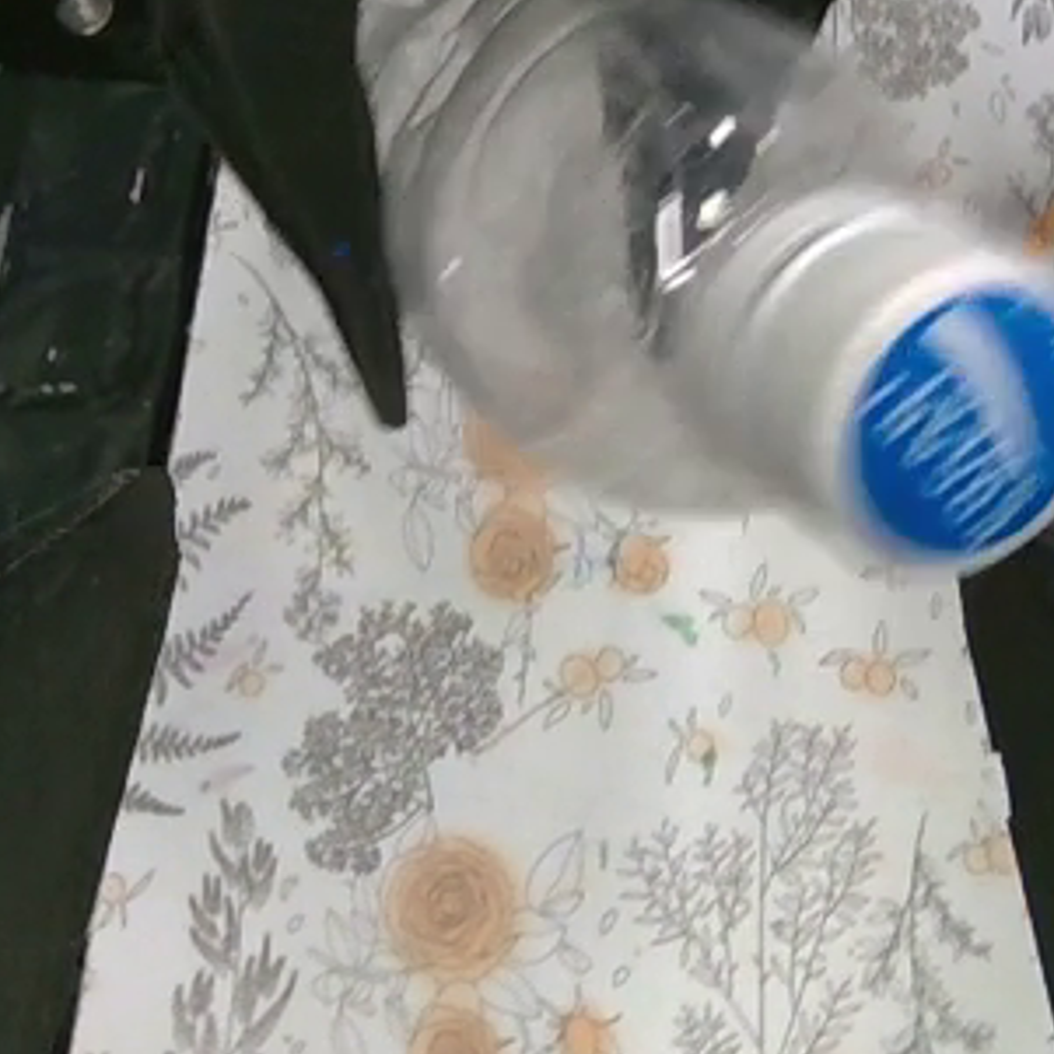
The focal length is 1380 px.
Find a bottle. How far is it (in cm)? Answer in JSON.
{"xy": [670, 257], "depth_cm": 13.9}
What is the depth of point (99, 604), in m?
0.13
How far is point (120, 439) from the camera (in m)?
0.45
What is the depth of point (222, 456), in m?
0.45
